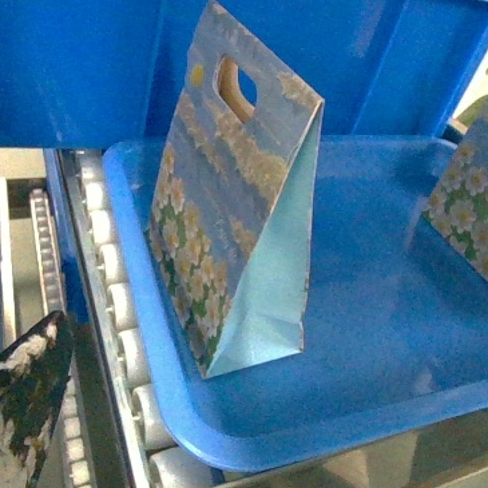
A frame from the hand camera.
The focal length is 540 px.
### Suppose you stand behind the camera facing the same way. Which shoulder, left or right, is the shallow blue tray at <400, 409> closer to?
right

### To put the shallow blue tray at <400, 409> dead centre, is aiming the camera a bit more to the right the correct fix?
yes

